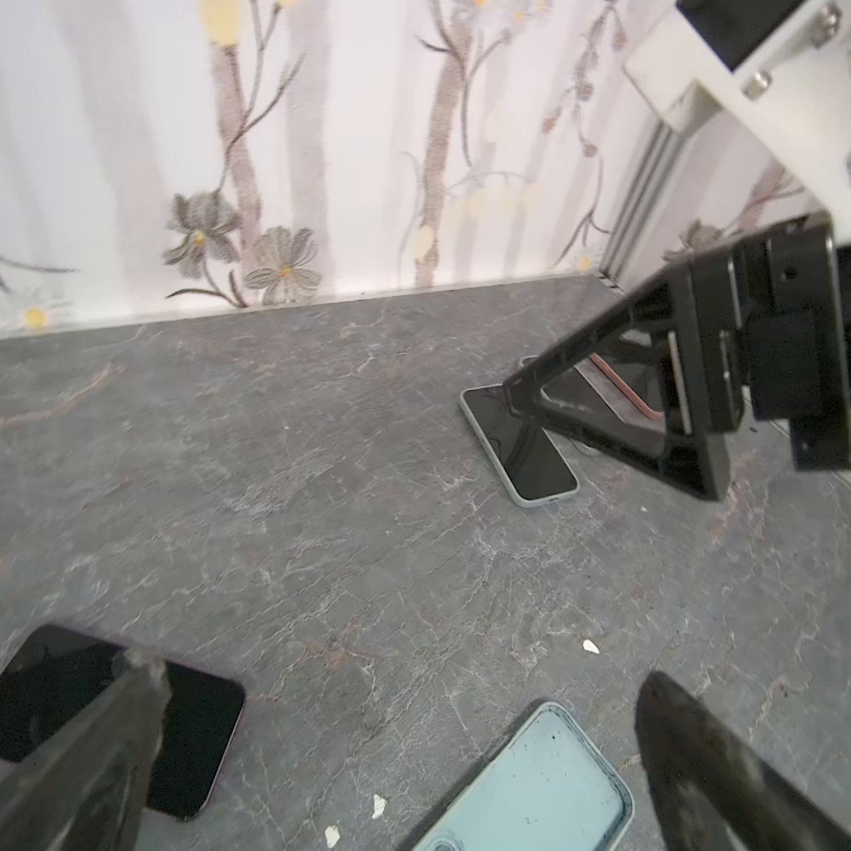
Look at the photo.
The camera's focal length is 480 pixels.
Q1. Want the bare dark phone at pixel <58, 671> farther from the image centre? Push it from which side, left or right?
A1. Right

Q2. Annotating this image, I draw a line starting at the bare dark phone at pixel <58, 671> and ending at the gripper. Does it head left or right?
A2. Right

